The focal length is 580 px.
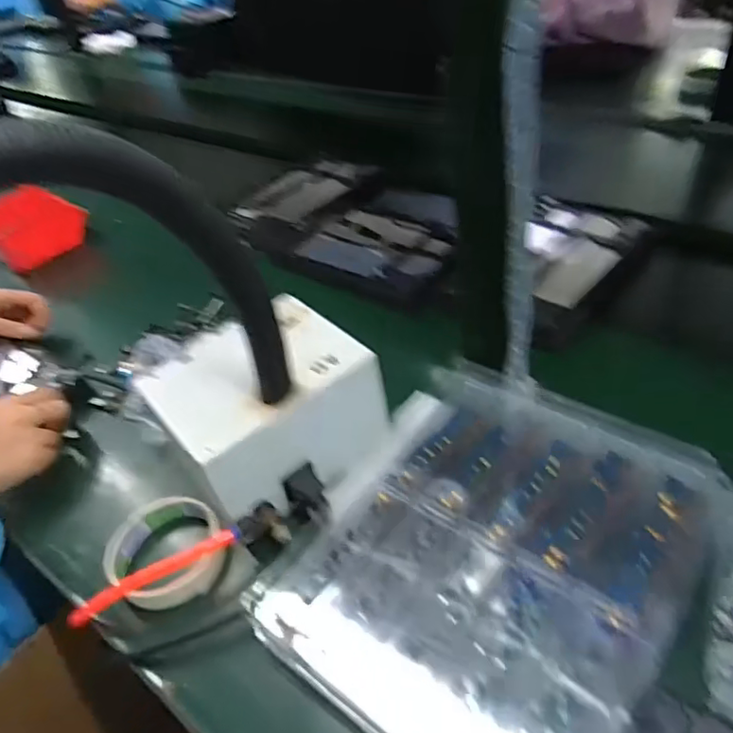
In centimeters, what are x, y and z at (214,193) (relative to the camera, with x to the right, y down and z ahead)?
(-51.7, -58.9, 202.8)

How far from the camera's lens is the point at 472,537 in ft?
1.33

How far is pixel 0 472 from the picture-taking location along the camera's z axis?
20.07 inches

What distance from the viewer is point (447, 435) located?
1.573ft

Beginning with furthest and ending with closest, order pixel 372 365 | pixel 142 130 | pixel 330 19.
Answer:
pixel 142 130 → pixel 330 19 → pixel 372 365

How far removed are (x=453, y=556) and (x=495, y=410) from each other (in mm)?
140

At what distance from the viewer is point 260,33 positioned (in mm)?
1557

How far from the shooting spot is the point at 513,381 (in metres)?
0.50

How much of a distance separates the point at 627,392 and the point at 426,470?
41.40 inches

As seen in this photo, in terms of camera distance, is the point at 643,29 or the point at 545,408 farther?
the point at 643,29

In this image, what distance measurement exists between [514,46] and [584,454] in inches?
11.09

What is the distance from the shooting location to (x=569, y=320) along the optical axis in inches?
23.34

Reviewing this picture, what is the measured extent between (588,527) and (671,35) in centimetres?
119.0

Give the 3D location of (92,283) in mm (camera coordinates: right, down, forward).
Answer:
(-433, -131, 945)

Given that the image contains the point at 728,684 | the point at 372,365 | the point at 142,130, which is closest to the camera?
the point at 728,684

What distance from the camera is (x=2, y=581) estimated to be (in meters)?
0.65

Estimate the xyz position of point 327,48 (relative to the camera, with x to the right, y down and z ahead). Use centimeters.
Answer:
(-10.1, -84.1, 157.2)

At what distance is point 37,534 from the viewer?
52.1 centimetres

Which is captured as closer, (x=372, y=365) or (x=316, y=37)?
(x=372, y=365)

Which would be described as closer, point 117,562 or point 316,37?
point 117,562

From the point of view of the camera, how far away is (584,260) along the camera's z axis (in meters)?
0.65

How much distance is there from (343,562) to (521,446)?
0.16 meters

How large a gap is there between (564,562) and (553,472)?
7.2 cm
